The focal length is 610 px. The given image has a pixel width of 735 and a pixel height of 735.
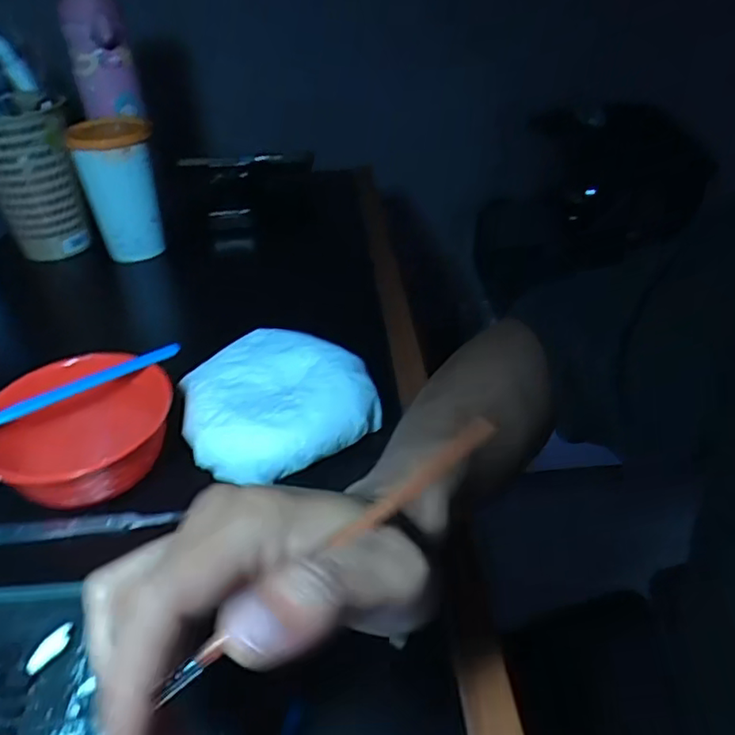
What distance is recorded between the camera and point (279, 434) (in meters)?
0.372

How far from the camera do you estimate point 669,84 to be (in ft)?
3.218

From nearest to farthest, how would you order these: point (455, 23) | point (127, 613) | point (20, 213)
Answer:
point (127, 613), point (20, 213), point (455, 23)

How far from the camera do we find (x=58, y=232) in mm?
621

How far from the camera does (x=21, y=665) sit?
0.294 meters

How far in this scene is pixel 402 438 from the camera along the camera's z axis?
326mm

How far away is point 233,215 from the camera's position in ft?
2.183

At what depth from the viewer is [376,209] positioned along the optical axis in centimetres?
99.2

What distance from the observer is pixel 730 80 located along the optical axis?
95.1 cm

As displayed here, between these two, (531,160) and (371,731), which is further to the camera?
(531,160)

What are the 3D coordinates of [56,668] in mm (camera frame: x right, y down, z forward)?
(-147, 142, 288)

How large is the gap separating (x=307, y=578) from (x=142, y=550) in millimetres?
82

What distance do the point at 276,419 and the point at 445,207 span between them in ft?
2.641

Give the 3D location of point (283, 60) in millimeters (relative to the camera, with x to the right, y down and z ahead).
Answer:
(-120, -438, 869)

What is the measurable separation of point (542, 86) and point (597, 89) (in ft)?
0.363

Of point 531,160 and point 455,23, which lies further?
point 531,160

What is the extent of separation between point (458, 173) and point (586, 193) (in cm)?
22.5

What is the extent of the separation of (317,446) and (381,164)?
0.647 m

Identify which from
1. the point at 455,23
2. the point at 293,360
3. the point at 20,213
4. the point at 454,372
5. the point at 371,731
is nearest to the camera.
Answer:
the point at 371,731

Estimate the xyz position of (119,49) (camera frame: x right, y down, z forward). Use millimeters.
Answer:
(-241, -308, 591)

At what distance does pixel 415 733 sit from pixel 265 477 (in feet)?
0.538

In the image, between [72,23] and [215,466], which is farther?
[72,23]

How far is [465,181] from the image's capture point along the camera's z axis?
1.073 meters
